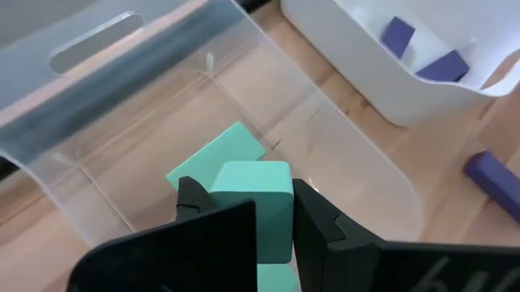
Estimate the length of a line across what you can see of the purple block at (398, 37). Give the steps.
True size: about 2.6 cm
Endpoints: (384, 30), (408, 42)
Size in the image = sqrt((408 - 384)^2 + (42 - 30)^2) = 27 px
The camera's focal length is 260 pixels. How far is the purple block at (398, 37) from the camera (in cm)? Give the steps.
Depth = focal length * true size / size in the image = 260 * 2.6 / 27 = 25.0 cm
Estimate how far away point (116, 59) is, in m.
0.177
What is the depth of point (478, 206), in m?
0.234
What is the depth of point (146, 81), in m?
0.205
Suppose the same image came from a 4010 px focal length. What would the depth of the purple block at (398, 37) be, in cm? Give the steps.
Depth = focal length * true size / size in the image = 4010 * 2.6 / 27 = 386.1 cm
